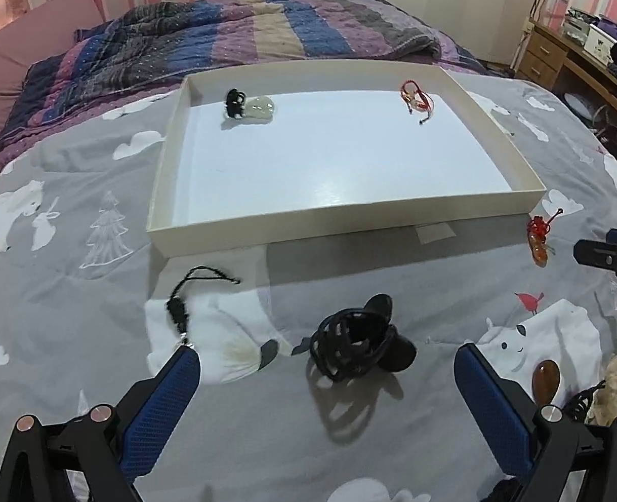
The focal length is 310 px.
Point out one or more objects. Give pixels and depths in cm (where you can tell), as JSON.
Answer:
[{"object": "red string bracelet", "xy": [416, 95]}, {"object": "grey quilt", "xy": [234, 445], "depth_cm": 15.0}, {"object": "pale translucent pendant", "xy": [257, 108], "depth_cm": 30.3}, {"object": "glossy brown oval stone", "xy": [545, 379], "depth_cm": 15.8}, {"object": "shallow white cardboard tray", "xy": [338, 162], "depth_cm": 27.2}, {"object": "thin black cord pendant", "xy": [177, 307]}]

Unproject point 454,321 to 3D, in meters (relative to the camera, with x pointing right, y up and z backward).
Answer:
(0.099, -0.047, -0.192)

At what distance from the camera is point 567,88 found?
1455 mm

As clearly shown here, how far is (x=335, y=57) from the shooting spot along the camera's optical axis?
0.931m

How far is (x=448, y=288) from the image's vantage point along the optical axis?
20.6 centimetres

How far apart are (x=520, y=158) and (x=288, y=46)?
96.4 centimetres

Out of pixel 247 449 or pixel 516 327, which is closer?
pixel 247 449

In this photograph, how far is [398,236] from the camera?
0.229 metres

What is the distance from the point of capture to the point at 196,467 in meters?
0.141

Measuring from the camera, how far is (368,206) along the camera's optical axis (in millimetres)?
204

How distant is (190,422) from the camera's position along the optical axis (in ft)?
0.511

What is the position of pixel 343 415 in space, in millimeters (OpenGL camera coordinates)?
(19, -94, -161)

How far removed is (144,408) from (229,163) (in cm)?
23.5

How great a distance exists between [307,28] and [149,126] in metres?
1.073

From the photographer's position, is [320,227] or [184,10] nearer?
[320,227]

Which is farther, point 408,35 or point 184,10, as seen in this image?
point 184,10

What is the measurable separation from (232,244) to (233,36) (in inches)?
47.56

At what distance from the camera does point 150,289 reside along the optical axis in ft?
0.662
